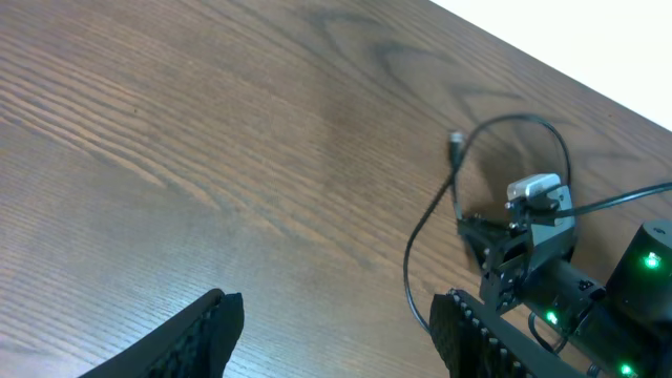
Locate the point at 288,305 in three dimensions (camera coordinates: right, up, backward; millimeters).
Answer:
(-54, -123, -364)

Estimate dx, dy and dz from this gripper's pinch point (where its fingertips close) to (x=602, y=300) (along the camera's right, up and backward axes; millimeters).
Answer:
(211, -55, -174)

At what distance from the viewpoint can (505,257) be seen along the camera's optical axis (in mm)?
315

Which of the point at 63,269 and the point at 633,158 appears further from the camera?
the point at 633,158

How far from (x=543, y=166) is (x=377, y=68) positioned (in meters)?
0.26

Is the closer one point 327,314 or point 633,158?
point 327,314

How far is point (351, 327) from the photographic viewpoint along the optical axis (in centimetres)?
37.4

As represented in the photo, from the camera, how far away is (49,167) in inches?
13.14

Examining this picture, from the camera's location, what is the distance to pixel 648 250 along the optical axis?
8.96 inches

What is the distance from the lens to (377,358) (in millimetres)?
375

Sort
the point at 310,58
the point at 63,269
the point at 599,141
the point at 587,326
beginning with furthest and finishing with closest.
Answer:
1. the point at 599,141
2. the point at 310,58
3. the point at 63,269
4. the point at 587,326

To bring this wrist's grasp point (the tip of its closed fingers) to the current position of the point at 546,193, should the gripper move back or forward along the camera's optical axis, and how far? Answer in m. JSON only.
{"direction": "forward", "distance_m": 0.196}

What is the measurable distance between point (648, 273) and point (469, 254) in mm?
192

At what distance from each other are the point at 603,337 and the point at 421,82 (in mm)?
317

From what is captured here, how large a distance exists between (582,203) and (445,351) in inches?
18.34

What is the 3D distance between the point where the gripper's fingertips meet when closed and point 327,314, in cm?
29.4

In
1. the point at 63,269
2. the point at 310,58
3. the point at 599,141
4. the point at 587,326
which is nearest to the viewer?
the point at 587,326

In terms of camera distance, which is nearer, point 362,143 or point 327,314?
point 327,314

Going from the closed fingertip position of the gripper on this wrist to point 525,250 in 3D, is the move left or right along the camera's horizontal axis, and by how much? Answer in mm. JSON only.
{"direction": "right", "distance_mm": 173}

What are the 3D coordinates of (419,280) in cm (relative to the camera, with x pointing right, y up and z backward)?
(9.4, -10.6, -39.6)

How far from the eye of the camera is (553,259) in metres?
0.31

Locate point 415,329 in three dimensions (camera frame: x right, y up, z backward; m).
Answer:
(0.087, -0.159, -0.388)

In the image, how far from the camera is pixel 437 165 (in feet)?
1.37

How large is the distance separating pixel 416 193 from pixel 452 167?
59mm

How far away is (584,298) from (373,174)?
0.753ft

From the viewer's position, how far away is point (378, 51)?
42.2 cm

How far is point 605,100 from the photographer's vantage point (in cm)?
48.5
